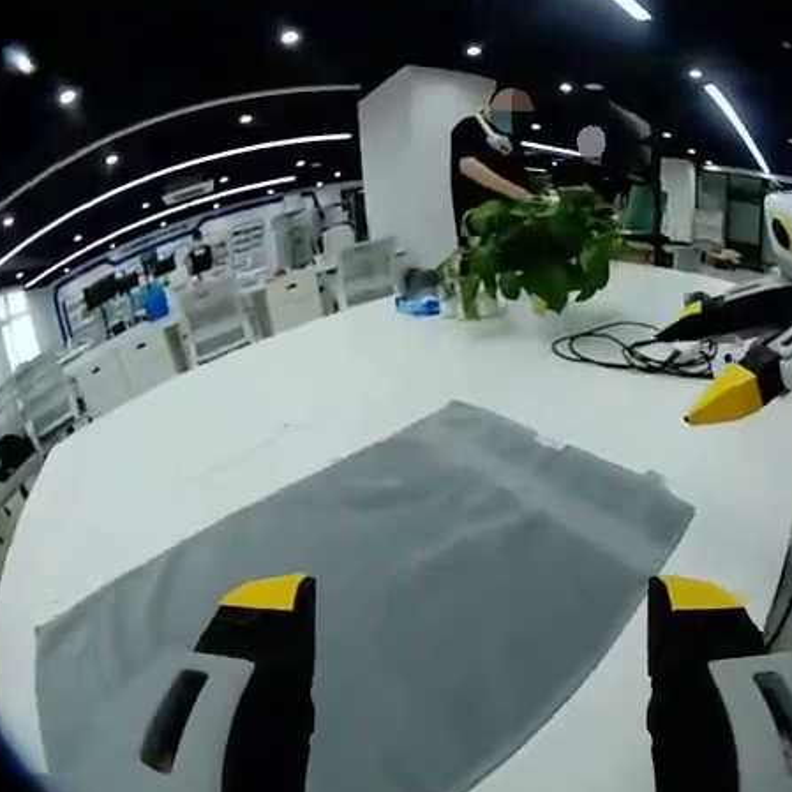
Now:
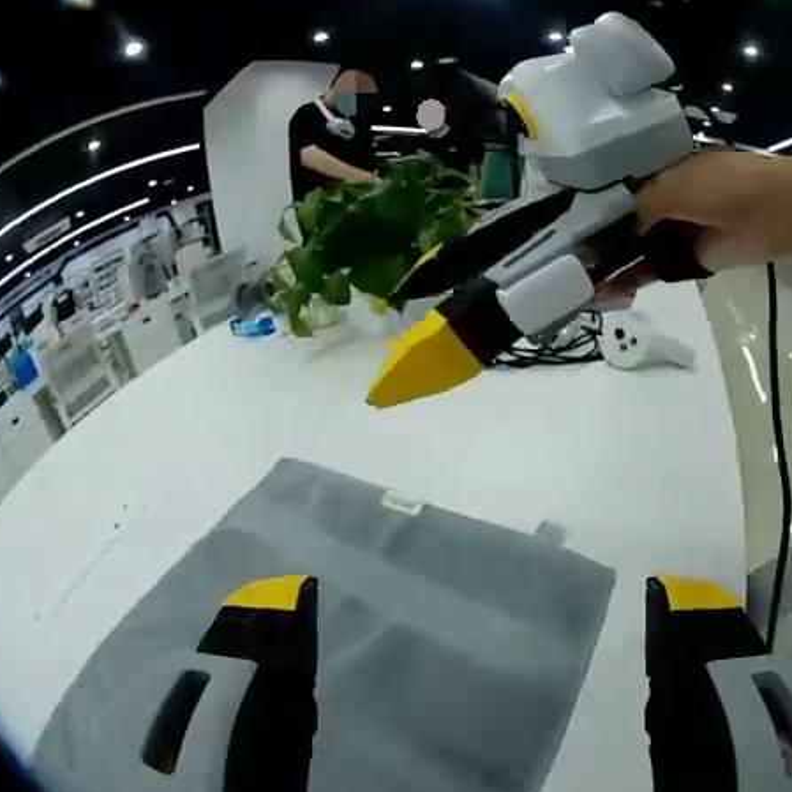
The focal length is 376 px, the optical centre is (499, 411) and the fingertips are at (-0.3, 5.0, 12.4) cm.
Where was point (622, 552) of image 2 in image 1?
[703, 499]
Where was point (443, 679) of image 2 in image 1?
[561, 552]
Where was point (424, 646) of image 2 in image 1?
[552, 528]
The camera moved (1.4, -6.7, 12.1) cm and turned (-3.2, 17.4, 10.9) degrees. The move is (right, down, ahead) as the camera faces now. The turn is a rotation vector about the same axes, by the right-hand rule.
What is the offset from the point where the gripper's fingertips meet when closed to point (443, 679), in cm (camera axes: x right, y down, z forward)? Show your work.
In image 1: (561, 552)
Lens distortion: too large to triangulate
Estimated depth ≈ 18.1 cm
Right of the camera ≈ -3.3 cm
Down from the camera ≈ 16.1 cm
From the fingertips = (right, down, depth) - fingertips = (-3.3, 16.1, 18.1) - (-0.3, 5.0, 12.4) = (-3.0, 11.1, 5.7) cm
Would closing now pinch that exact spot? no
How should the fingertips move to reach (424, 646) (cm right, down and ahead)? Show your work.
In image 1: (552, 528)
Lens distortion: too large to triangulate
Estimated depth ≈ 20.1 cm
Right of the camera ≈ -4.8 cm
Down from the camera ≈ 14.9 cm
From the fingertips = (right, down, depth) - fingertips = (-4.8, 14.9, 20.1) - (-0.3, 5.0, 12.4) = (-4.5, 9.9, 7.7) cm
Would closing now pinch that exact spot? no
